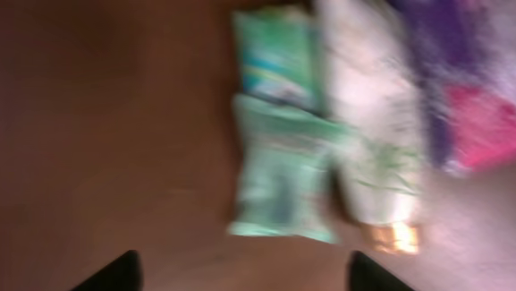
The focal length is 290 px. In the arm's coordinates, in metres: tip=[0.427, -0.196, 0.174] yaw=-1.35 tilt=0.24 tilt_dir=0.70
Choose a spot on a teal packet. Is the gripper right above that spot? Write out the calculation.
Teal packet: at (290, 138)
Going straight down, the gripper lands at: (262, 164)
Gap right in the image ≈ 0.021 m
Gap up in the image ≈ 0.024 m
Image right, in the arm's axes = (cos(yaw), sin(yaw)) = (cos(-1.35), sin(-1.35)) = (0.219, -0.976)
Image up, in the arm's axes = (-sin(yaw), cos(yaw)) = (0.976, 0.219)
Move = gap right × image right + gap up × image up = 0.021 × (0.219, -0.976) + 0.024 × (0.976, 0.219) = (0.028, -0.015) m
Target = tip + move = (0.427, -0.196) + (0.028, -0.015) = (0.455, -0.211) m
Length of the move = √(0.028² + (-0.015)²) = 0.032 m
Lined up (within 0.02 m)? 0.032 ≥ 0.02, so no
